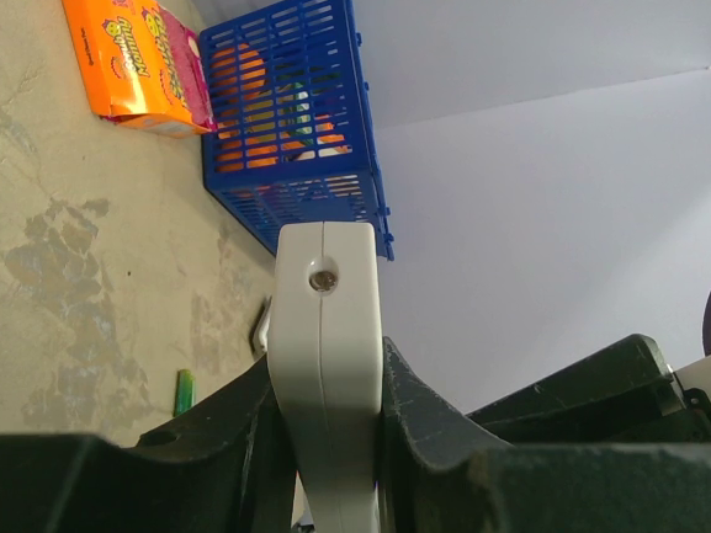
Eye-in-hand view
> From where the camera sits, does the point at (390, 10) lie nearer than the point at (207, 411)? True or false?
False.
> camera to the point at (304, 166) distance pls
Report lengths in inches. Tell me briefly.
21.4in.
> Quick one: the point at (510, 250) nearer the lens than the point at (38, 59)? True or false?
False.
